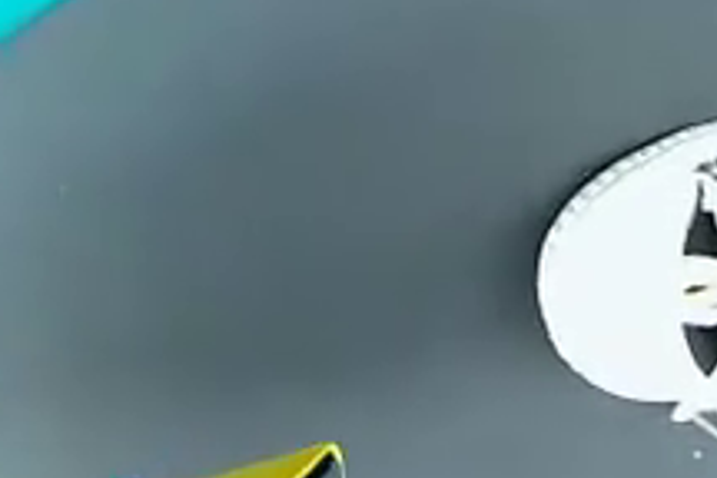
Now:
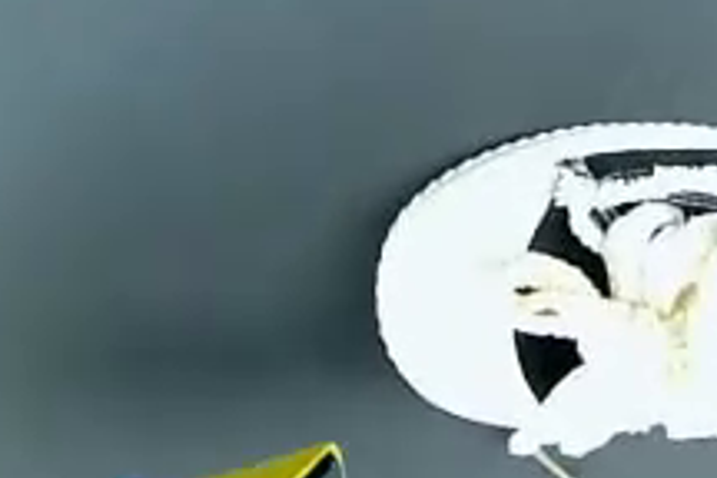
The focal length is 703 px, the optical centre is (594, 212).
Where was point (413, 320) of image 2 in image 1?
[579, 322]
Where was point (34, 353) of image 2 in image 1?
[199, 410]
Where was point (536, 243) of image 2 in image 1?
[690, 246]
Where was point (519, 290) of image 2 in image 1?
[687, 290]
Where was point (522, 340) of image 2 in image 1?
[692, 330]
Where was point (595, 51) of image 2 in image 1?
[698, 54]
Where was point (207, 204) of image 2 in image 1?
[358, 246]
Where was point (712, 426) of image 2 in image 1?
out of view
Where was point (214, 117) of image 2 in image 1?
[349, 166]
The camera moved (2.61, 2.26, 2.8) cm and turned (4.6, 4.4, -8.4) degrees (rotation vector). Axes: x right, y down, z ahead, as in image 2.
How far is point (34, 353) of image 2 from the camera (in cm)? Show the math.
Same point in image 1: (199, 410)
Lens distortion: too large to triangulate
Depth ~ 22.7 cm
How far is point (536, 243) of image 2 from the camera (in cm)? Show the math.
Same point in image 1: (690, 246)
Lens distortion: small
Corrected for the turn = (690, 246) rotated by (-4.6, -4.4, 8.4) degrees = (626, 312)
Parallax in x = 626 - 536 = 90 px
Pixels from centre = 626 - 594 = 32 px
Depth = (focal length * move right - pixels from centre * move ahead) / parallax = (703 * 2.61 - 32 * 2.8) / 90 = (1834.83 - 89.6) / 90 = 1745.23 / 90 = 19.4 cm
